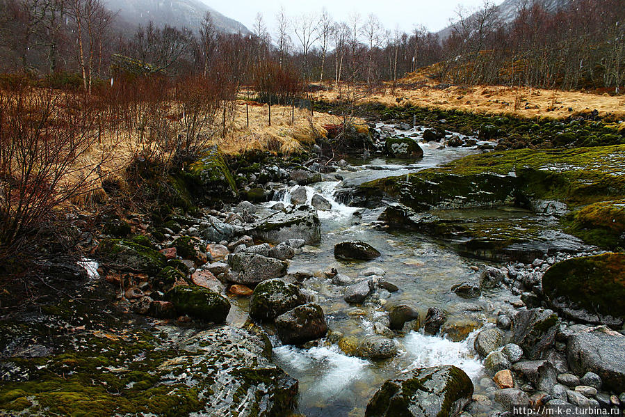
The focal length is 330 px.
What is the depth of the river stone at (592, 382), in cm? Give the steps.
Endpoints: (579, 378), (601, 386)
Physical size ≈ 22.5 cm
Size in pixels = √((601 − 579)² + (386 − 378)²) = 23 px
Depth = focal length × physical size ÷ size in pixels = 330 × 22.5 ÷ 23 = 322.8 cm
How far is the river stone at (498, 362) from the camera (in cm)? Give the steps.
Endpoints: (486, 369), (506, 356)
Physical size ≈ 29.1 cm
Size in pixels = √((506 − 486)² + (369 − 356)²) = 24 px
Depth = focal length × physical size ÷ size in pixels = 330 × 29.1 ÷ 24 = 400.1 cm
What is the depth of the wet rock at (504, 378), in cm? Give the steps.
Endpoints: (492, 378), (513, 378)
Physical size ≈ 23.0 cm
Size in pixels = 513 − 492 = 21 px
Depth = focal length × physical size ÷ size in pixels = 330 × 23.0 ÷ 21 = 361.4 cm
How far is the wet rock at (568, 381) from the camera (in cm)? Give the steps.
Endpoints: (557, 375), (579, 383)
Physical size ≈ 24.1 cm
Size in pixels = √((579 − 557)² + (383 − 375)²) = 23 px
Depth = focal length × physical size ÷ size in pixels = 330 × 24.1 ÷ 23 = 345.8 cm
